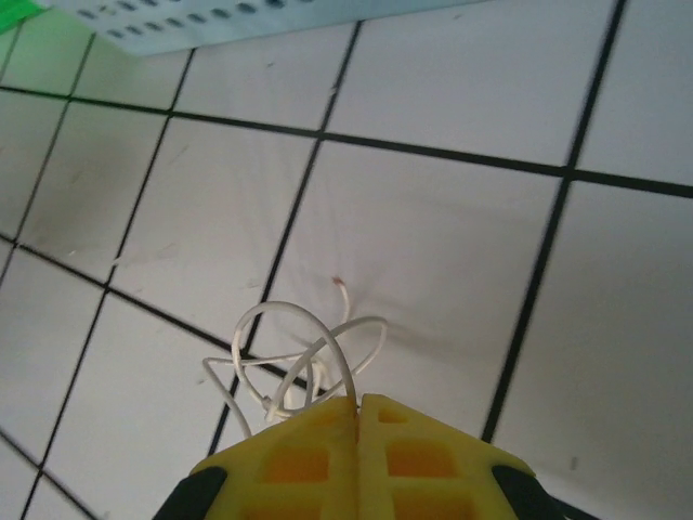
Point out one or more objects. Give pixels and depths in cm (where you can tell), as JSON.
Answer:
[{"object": "white tiled counter", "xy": [487, 249], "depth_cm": 14.7}, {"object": "cables", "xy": [309, 352]}]

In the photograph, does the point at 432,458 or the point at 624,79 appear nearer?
the point at 432,458

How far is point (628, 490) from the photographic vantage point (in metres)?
0.12

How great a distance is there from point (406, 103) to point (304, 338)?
0.335 ft

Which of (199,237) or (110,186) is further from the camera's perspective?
(110,186)

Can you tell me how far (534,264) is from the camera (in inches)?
5.49

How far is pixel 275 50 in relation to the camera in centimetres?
20.7

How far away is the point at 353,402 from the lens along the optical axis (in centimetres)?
8.9

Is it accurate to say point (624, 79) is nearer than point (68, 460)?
Yes

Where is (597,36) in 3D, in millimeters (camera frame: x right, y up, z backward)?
(86, 78, -144)

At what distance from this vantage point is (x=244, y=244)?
0.19m

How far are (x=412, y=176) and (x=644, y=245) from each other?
79 mm

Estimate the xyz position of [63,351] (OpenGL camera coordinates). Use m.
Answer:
(-0.155, -0.048, -0.232)

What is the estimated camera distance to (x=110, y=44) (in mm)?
268

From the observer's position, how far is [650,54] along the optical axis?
0.447 feet

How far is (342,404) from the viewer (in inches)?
3.41

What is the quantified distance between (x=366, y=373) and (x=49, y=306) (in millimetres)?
200

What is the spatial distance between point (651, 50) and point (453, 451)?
0.476 feet
